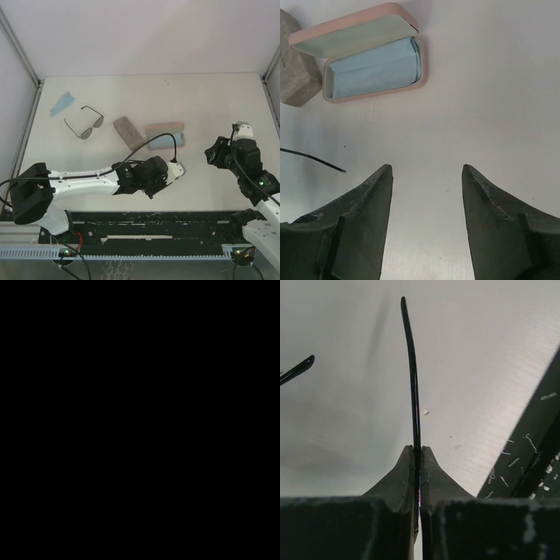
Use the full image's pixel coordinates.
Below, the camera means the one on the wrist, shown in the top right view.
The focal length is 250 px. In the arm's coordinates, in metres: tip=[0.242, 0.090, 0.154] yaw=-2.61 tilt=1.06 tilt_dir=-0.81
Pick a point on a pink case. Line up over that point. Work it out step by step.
Pink case: at (356, 35)
Where the gripper would land: (475, 170)
Error right in the picture ≈ -0.132 m
Error up in the picture ≈ 0.164 m
Picture right, in the arm's axes = (cos(yaw), sin(yaw)) = (cos(-2.61), sin(-2.61)) = (-0.862, -0.507)
Picture up, in the arm's axes = (-sin(yaw), cos(yaw)) = (0.507, -0.862)
Move = error right * picture right + error up * picture up = -0.132 * (-0.862, -0.507) + 0.164 * (0.507, -0.862) = (0.197, -0.074) m
Goal = tip + move = (0.242, 0.090) + (0.197, -0.074) = (0.439, 0.016) m
Distance to move = sqrt(0.197^2 + (-0.074)^2) = 0.210 m
Lined up already (within 0.02 m)? 0.210 >= 0.02, so no
